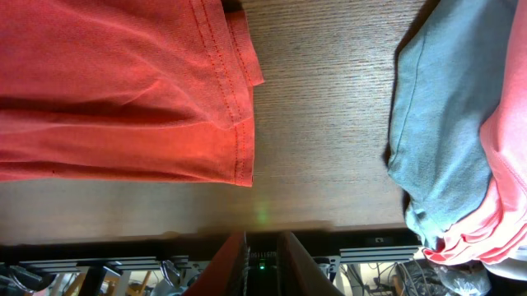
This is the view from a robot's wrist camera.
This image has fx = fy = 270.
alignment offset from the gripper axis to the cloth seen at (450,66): Right by 4.4 in, up by 2.0 in.
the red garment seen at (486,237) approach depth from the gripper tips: 5.0 in.
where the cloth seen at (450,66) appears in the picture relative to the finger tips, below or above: Above.
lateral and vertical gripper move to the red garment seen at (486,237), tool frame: Right by 8.6 in, down by 4.6 in.
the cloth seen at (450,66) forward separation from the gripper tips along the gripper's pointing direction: 3.6 in.
